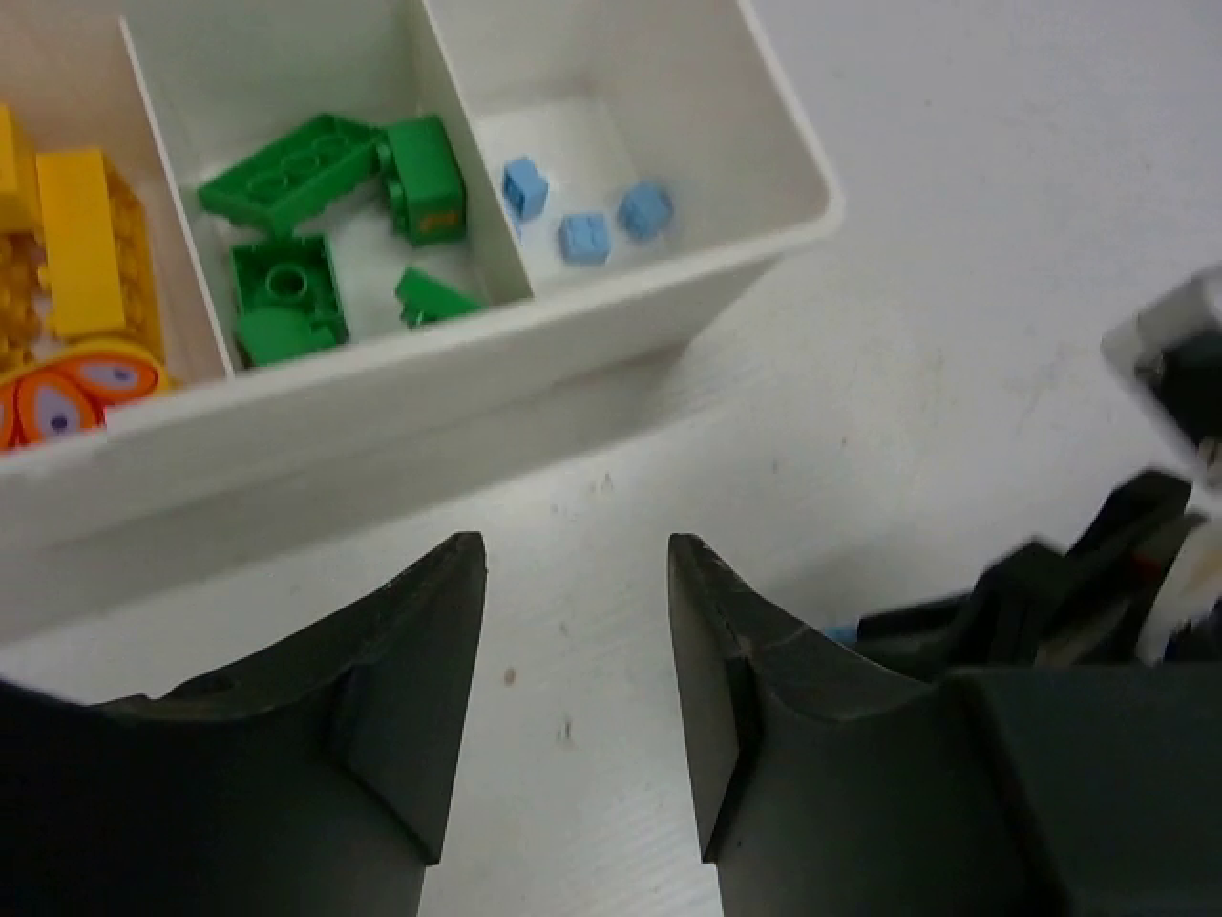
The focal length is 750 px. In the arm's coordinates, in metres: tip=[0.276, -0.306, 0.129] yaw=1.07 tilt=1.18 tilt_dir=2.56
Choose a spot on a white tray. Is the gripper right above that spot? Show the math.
White tray: at (631, 316)
Where the gripper would land: (532, 610)
Offset right in the picture ≈ 0.020 m
Offset up in the picture ≈ 0.078 m
Picture right, in the arm's axes = (cos(yaw), sin(yaw)) = (cos(1.07), sin(1.07)) = (0.480, 0.877)
Picture up, in the arm's axes = (-sin(yaw), cos(yaw)) = (-0.877, 0.480)
Move = offset right × picture right + offset up × picture up = 0.020 × (0.480, 0.877) + 0.078 × (-0.877, 0.480) = (-0.059, 0.055) m
Target = tip + move = (0.276, -0.306) + (-0.059, 0.055) = (0.217, -0.251) m
Length of the move = √((-0.059)² + 0.055²) = 0.081 m
Lined up (within 0.02 m)? 0.081 ≥ 0.02, so no
